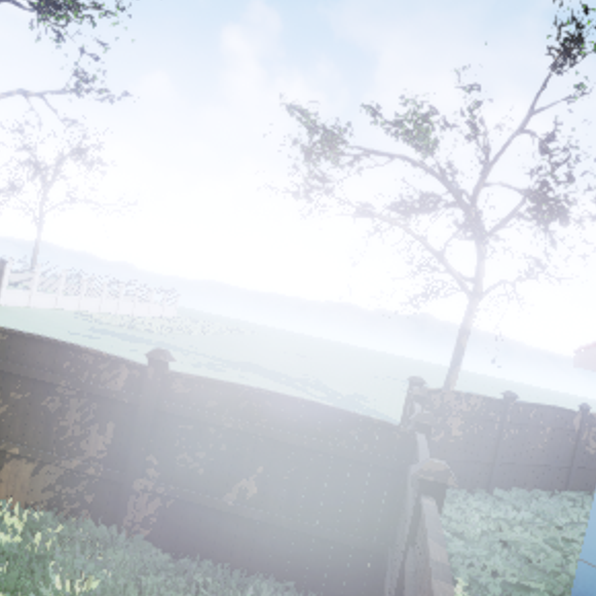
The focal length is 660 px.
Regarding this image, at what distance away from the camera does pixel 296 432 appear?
7.99 metres

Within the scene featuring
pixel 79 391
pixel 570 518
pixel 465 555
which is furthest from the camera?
pixel 570 518

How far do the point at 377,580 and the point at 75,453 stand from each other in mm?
4146

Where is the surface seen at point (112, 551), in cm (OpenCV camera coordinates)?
(-221, 303, 761)

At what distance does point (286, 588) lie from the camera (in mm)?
7876

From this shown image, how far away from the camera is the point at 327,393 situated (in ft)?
99.2

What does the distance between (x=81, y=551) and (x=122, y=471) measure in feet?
3.49

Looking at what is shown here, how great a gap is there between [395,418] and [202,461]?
20.5 meters

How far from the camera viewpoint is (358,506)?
25.6 feet

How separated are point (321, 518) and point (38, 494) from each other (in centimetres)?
375

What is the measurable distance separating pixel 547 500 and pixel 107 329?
90.9 ft

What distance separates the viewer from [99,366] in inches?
332

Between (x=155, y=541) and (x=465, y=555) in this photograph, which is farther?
(x=465, y=555)

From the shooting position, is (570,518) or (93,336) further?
(93,336)

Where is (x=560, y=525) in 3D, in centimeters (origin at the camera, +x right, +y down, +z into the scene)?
(562, 492, 1385)

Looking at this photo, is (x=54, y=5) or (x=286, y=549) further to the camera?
(x=54, y=5)

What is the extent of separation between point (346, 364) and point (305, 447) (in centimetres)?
4648

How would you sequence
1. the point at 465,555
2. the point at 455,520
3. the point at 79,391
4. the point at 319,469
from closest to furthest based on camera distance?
1. the point at 319,469
2. the point at 79,391
3. the point at 465,555
4. the point at 455,520

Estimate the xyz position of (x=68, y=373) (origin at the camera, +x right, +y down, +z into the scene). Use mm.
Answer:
(-2979, 1002, 8492)

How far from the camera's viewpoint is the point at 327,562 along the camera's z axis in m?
7.81

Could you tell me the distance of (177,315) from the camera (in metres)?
73.1

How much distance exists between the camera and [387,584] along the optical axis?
649 centimetres

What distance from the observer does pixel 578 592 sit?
925 centimetres
